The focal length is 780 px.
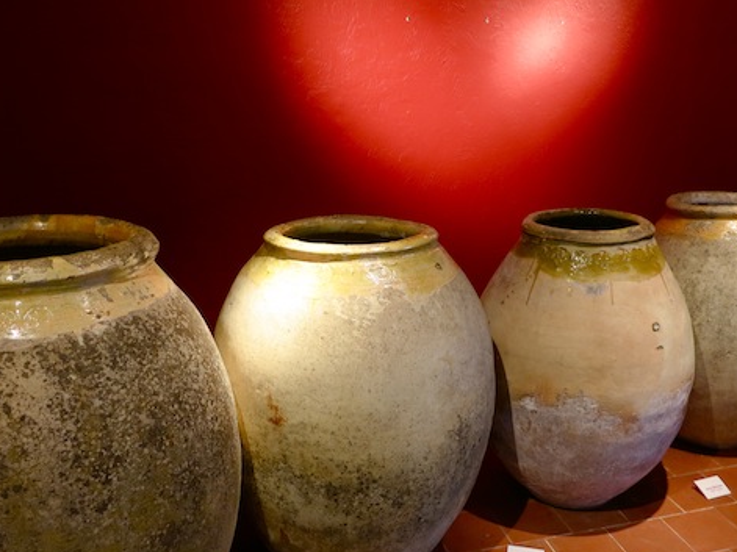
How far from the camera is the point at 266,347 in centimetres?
229

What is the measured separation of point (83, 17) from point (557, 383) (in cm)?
219

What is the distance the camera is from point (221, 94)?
10.2ft

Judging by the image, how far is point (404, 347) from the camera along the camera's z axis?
2235 mm

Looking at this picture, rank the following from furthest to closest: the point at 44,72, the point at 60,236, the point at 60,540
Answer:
the point at 44,72 > the point at 60,236 > the point at 60,540

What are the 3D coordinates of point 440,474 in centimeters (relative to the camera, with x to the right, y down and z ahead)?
(22, 61, 237)

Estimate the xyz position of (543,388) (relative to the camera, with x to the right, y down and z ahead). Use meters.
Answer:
(0.63, 0.40, 2.75)

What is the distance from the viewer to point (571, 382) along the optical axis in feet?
8.89

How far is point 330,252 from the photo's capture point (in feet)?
7.53

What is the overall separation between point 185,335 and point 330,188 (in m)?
1.55

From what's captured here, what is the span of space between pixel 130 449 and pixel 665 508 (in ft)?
7.42

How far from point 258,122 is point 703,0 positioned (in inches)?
90.4

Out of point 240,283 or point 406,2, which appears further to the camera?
point 406,2

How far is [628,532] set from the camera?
2947mm

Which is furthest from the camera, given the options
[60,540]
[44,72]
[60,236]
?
[44,72]

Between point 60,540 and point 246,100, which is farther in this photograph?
point 246,100

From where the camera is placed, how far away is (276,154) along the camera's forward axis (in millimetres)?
3250

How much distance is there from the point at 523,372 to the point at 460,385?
530mm

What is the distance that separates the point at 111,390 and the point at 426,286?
3.21 ft

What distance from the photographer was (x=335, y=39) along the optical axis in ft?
10.5

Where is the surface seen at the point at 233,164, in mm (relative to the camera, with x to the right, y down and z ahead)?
(-551, -456, 3217)

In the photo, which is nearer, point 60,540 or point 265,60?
point 60,540

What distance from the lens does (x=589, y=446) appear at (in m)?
2.78
